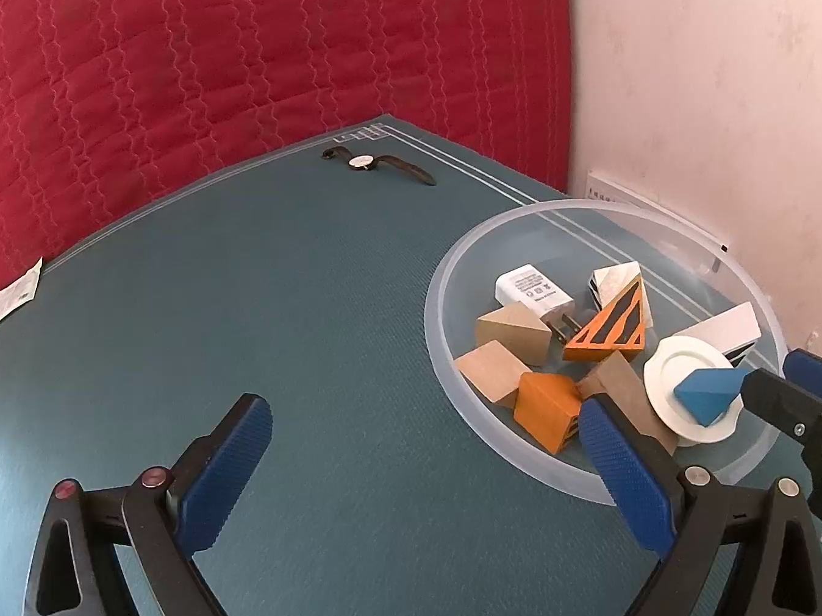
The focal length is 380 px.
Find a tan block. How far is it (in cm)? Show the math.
Pixel: (515, 325)
Endpoints: (480, 317), (549, 342)
Size in the image = sqrt((549 - 480)^2 + (342 - 317)^2) = 73 px
Actual size ≈ 3.9 cm
Distance = focal length * actual size / size in the image = 380 * 3.9 / 73 = 20.3 cm
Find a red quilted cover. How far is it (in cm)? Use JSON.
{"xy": [163, 22], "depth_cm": 32.0}
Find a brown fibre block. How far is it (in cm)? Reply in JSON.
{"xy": [491, 369], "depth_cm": 16.9}
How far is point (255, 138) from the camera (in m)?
0.494
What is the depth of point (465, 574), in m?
0.124
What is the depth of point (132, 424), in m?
0.180
